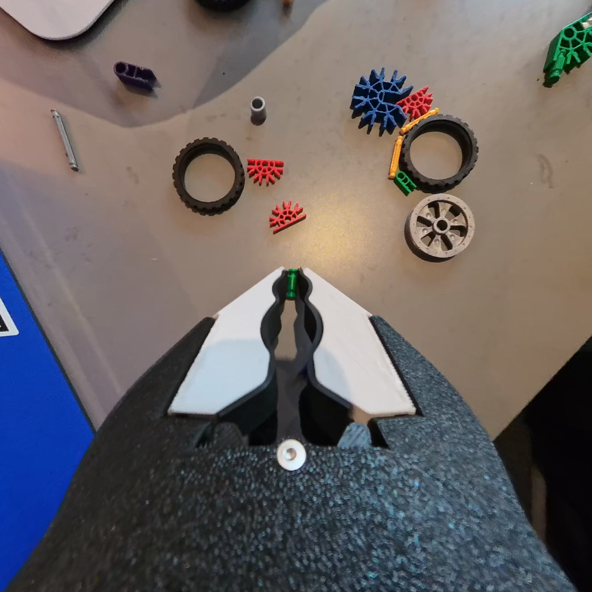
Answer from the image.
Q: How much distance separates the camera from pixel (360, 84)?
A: Pixel (360, 84) sits about 15.5 cm away.
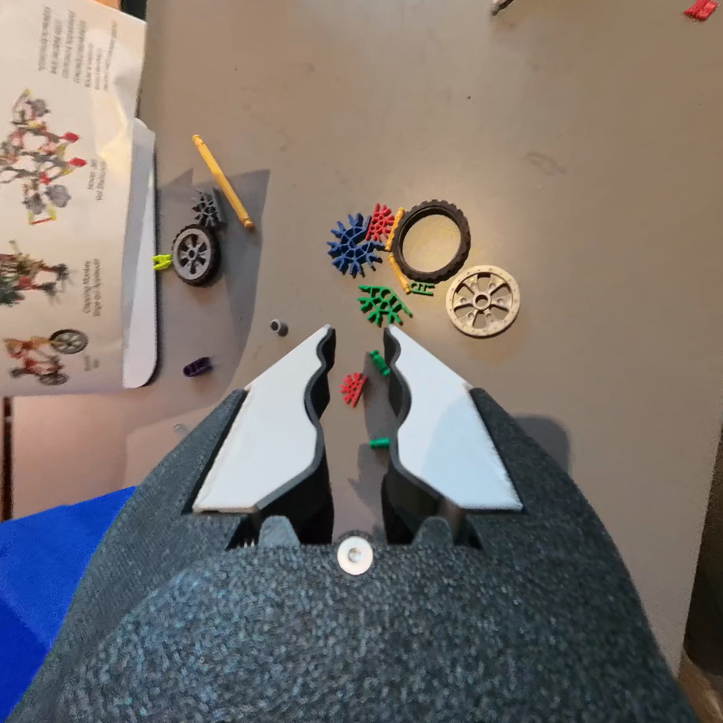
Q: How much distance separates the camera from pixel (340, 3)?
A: Pixel (340, 3) sits about 19.2 cm away.
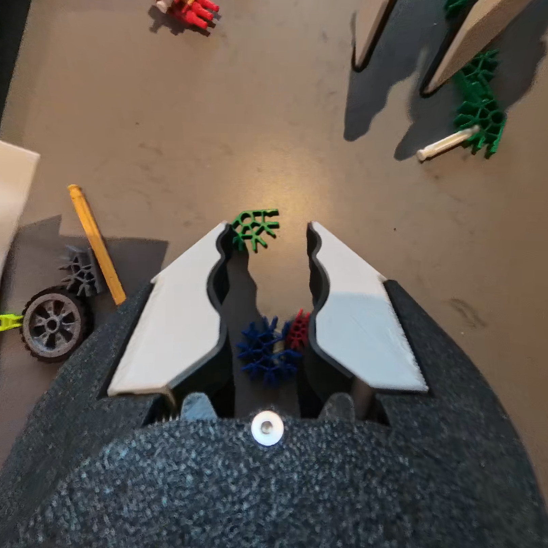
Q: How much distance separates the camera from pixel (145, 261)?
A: Pixel (145, 261) sits about 16.9 cm away.
